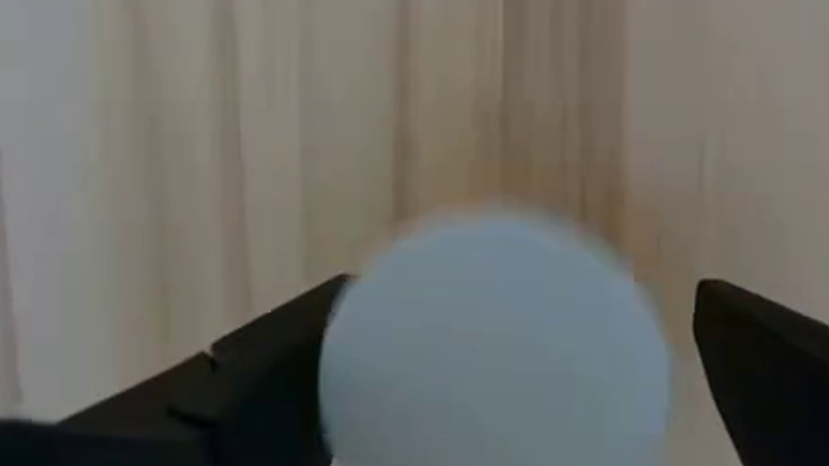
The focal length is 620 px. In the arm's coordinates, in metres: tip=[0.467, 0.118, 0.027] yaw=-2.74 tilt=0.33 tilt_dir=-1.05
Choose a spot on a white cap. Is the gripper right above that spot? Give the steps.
White cap: pixel (493, 370)
Spot straight below the gripper: (543, 312)
Error right in the image ≈ -0.007 m
Error up in the image ≈ 0.001 m
Image right, in the arm's axes = (cos(yaw), sin(yaw)) = (cos(-2.74), sin(-2.74)) = (-0.920, -0.391)
Image up, in the arm's axes = (-sin(yaw), cos(yaw)) = (0.391, -0.920)
Move = error right * image right + error up * image up = -0.007 * (-0.920, -0.391) + 0.001 * (0.391, -0.920) = (0.007, 0.002) m
Target = tip + move = (0.467, 0.118) + (0.007, 0.002) = (0.474, 0.120) m
Distance to move = sqrt(0.007^2 + 0.002^2) = 0.007 m
Lined up (within 0.02 m)? 0.007 < 0.02, so yes
